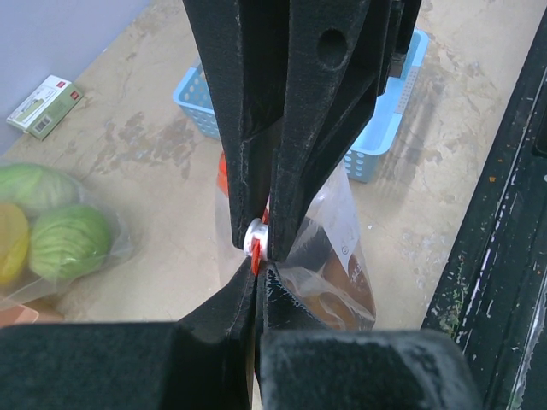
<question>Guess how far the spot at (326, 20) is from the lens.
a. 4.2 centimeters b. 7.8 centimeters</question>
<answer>b.</answer>
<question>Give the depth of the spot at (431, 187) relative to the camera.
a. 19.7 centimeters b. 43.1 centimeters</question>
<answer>b.</answer>
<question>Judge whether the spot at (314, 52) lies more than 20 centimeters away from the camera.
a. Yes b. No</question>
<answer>b.</answer>
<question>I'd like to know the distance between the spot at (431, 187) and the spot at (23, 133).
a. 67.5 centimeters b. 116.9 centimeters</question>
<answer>a.</answer>
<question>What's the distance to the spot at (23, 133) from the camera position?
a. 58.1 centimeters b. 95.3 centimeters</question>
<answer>a.</answer>
